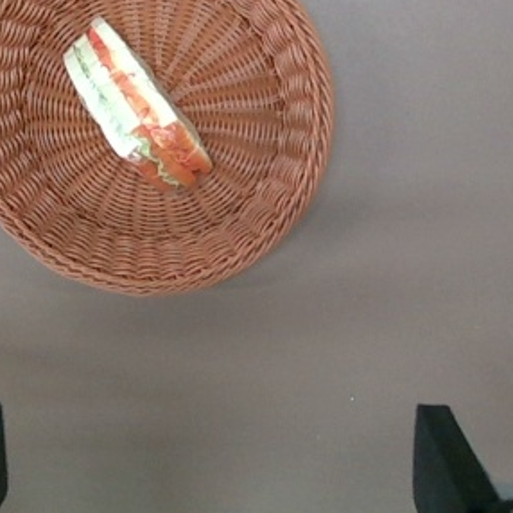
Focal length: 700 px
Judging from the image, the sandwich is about 14.1 cm long.
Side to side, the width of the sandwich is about 4.9 cm.
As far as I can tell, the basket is 57.1 cm from the camera.
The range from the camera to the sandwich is 48.2 cm.
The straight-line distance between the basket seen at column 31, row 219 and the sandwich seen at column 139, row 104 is 16.0 cm.
